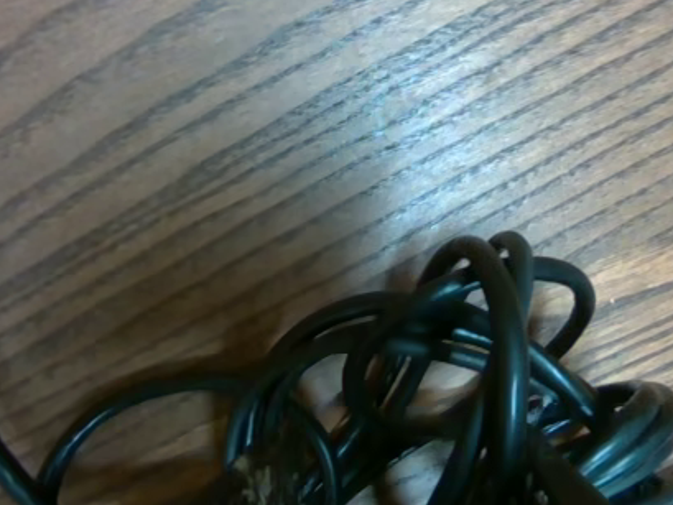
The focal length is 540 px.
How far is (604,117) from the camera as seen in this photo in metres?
0.136

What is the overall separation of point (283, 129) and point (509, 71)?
60 millimetres

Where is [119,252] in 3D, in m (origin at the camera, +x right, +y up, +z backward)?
(-0.052, 0.000, -0.138)

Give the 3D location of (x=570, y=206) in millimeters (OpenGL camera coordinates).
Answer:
(63, 13, -138)

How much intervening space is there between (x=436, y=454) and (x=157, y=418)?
2.86 inches

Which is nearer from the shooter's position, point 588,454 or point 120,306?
point 588,454

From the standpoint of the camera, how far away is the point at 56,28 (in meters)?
0.134

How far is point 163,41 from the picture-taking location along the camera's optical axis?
0.440ft

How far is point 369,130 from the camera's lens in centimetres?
13.6

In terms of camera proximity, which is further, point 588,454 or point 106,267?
point 106,267

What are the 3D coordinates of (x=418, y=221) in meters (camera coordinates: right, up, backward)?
(0.022, 0.008, -0.138)

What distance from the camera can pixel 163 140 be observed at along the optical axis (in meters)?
0.136

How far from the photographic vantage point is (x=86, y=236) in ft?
0.451

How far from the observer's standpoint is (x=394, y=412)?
135mm

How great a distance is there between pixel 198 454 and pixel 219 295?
4.1 cm

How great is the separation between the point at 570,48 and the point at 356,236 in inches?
2.98

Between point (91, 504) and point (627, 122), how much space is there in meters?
0.171

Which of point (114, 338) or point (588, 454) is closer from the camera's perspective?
point (588, 454)

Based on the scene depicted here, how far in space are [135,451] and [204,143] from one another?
0.258ft

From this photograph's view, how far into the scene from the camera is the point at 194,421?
14.1 cm

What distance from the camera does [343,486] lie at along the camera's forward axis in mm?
134
